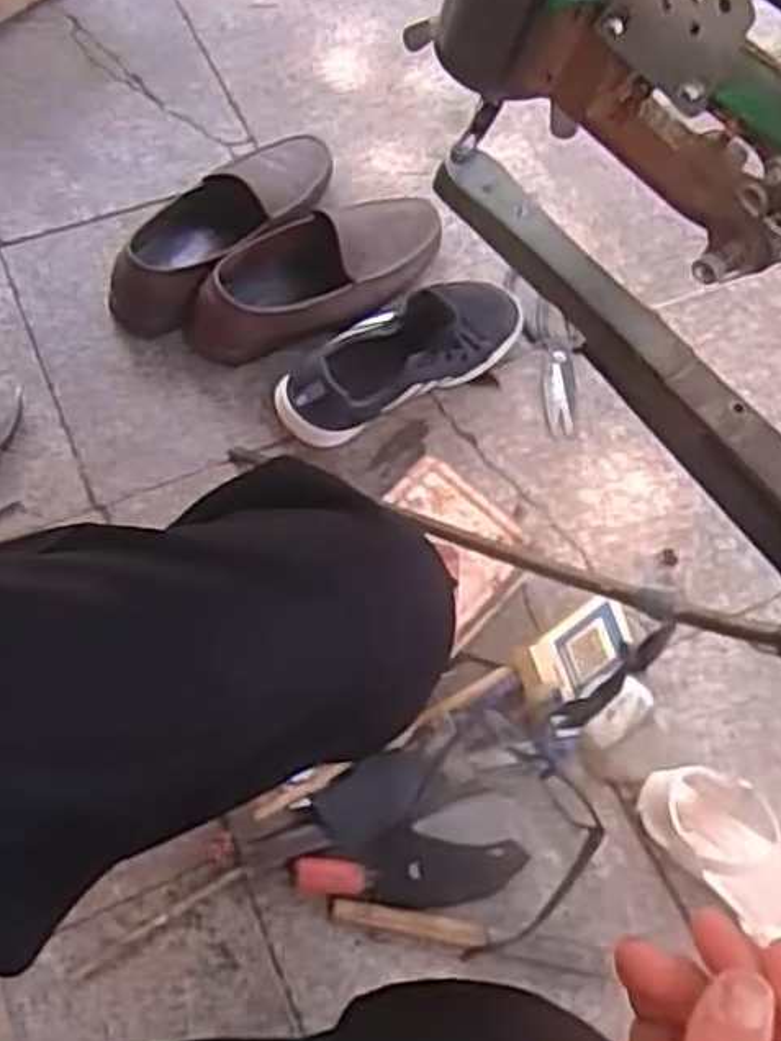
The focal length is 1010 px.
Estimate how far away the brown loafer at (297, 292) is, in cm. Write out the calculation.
Edge pixels: (185, 332), (441, 221)
Actual size parallel to the image plane ≈ 28.0 cm
Size in pixels = √((441 − 185)² + (332 − 221)²) = 279 px
Depth = focal length × actual size / size in pixels = 1010 × 28.0 / 279 = 101.4 cm
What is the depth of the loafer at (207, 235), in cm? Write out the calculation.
Edge pixels: (115, 323), (320, 139)
Actual size parallel to the image plane ≈ 28.3 cm
Size in pixels = √((320 − 115)² + (323 − 139)²) = 275 px
Depth = focal length × actual size / size in pixels = 1010 × 28.3 / 275 = 103.9 cm
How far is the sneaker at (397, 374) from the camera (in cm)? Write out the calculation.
Edge pixels: (278, 420), (519, 302)
Actual size parallel to the image plane ≈ 25.0 cm
Size in pixels = √((519 − 278)² + (420 − 302)²) = 268 px
Depth = focal length × actual size / size in pixels = 1010 × 25.0 / 268 = 94.2 cm
